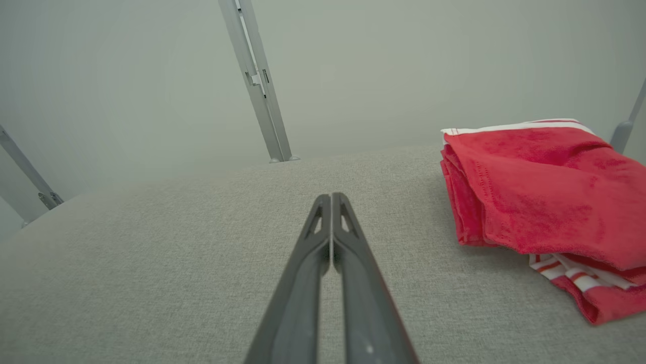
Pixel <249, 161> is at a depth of 82.6 cm.
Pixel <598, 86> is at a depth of 58.9 cm.
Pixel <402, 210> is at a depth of 28.7 cm.
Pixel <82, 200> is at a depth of 51.3 cm.
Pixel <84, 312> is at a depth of 24.5 cm.
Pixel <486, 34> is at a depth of 57.1 cm.
